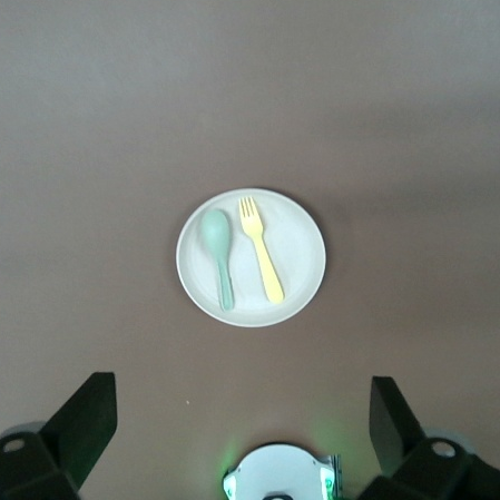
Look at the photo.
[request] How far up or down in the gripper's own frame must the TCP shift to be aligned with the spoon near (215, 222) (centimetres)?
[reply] up 4.7 centimetres
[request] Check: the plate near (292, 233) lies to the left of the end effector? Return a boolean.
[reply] false
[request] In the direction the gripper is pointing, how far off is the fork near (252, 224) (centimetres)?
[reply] 41.1 centimetres
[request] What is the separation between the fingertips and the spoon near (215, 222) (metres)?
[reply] 0.412 metres
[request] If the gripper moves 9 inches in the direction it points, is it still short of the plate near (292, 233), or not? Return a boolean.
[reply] true
